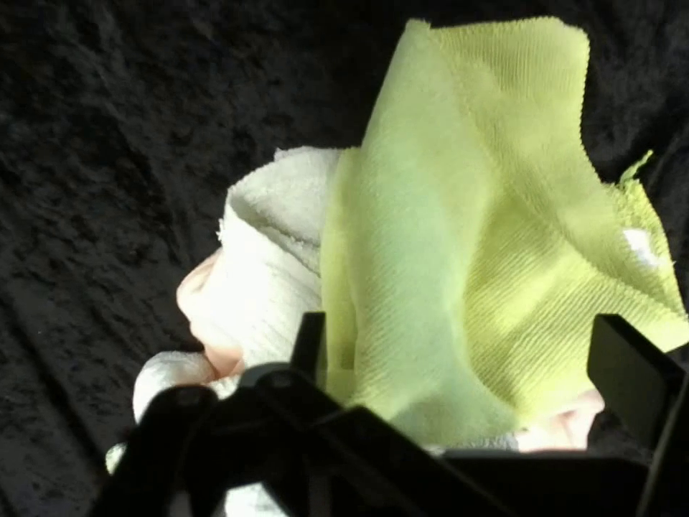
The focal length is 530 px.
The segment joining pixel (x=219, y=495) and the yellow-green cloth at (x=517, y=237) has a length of 153 millimetres.
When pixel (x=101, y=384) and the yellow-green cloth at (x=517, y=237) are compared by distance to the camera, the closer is the yellow-green cloth at (x=517, y=237).
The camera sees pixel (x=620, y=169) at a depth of 263 millimetres.
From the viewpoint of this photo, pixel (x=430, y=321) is 200 millimetres away.
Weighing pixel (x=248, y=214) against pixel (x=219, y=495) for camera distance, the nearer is pixel (x=219, y=495).
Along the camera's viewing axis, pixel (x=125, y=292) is 293 millimetres out.
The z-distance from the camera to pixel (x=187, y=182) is 271 millimetres.
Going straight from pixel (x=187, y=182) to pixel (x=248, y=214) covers 50 millimetres.
